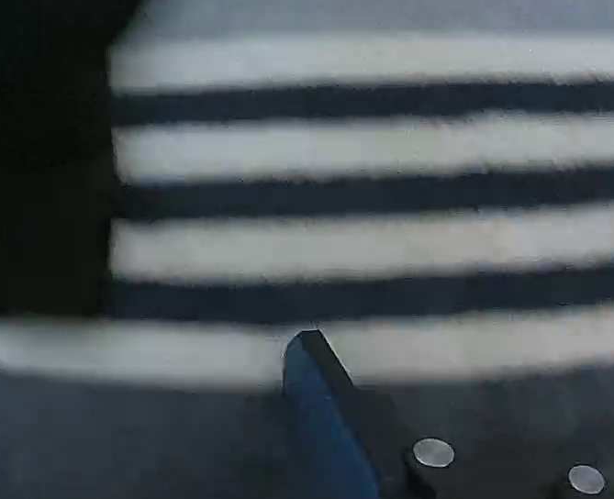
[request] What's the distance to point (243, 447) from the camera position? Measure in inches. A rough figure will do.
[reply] about 5 inches
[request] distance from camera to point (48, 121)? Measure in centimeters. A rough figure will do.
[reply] about 12 centimeters
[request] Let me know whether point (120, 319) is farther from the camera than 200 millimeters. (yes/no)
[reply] no
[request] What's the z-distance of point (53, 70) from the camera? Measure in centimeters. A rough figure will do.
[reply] about 12 centimeters
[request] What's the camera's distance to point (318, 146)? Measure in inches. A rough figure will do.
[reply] about 5 inches
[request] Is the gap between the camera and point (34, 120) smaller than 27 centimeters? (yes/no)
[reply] yes
